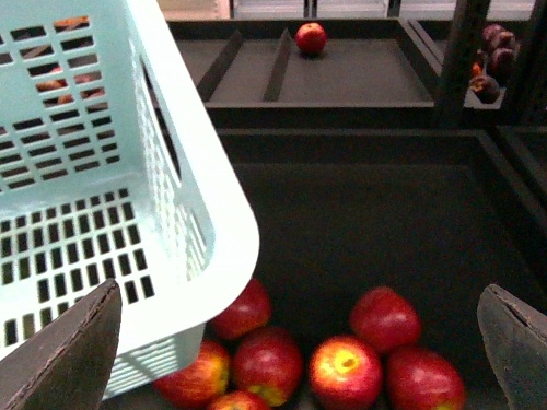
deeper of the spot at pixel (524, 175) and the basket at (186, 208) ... The spot at pixel (524, 175)
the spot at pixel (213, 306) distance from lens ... 16.1 centimeters
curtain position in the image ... Curtain not visible
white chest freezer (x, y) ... Not in frame
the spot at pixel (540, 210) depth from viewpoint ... 66.6 centimeters
